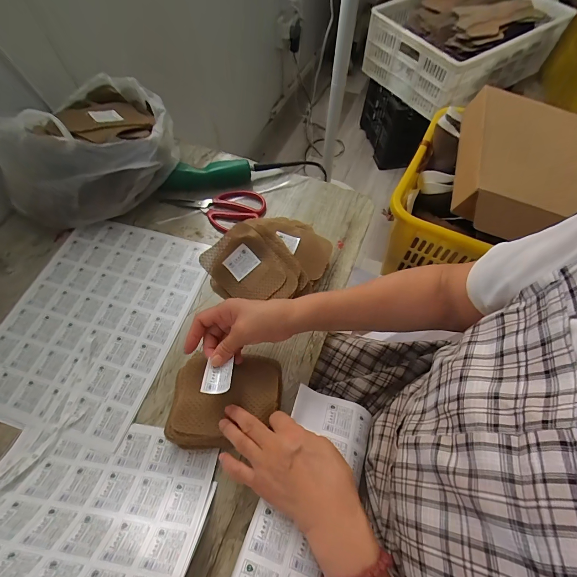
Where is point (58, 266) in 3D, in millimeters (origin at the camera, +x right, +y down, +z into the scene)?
(-381, -33, 524)

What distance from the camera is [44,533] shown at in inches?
11.90

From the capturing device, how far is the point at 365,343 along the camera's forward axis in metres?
0.47

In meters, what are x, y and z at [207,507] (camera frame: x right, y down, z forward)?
(-0.092, 0.250, 0.340)

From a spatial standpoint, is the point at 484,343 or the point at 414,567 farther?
the point at 484,343

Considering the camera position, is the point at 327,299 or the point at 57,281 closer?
the point at 327,299

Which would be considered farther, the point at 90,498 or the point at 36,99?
the point at 36,99

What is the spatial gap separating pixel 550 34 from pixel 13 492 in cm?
194.0

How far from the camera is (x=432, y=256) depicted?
0.85m

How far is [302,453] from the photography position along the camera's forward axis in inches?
11.12

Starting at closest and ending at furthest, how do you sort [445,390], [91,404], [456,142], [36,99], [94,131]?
[445,390] < [91,404] < [94,131] < [36,99] < [456,142]

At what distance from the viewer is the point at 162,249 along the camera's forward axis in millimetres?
541

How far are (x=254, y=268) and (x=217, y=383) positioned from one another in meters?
0.19

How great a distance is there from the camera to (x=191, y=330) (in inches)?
15.14

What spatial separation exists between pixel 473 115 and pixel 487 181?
0.740 feet

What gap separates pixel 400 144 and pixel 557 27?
628 mm

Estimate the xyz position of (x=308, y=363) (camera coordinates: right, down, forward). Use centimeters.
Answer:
(2.9, 10.9, 43.5)

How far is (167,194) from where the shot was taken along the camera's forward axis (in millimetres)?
604

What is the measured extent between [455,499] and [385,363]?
0.26 metres

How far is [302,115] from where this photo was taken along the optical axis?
142.3 cm

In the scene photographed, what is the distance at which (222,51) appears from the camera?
1.20 m

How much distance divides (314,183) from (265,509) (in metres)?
0.54

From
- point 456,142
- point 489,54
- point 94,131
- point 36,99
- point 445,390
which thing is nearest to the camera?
point 445,390
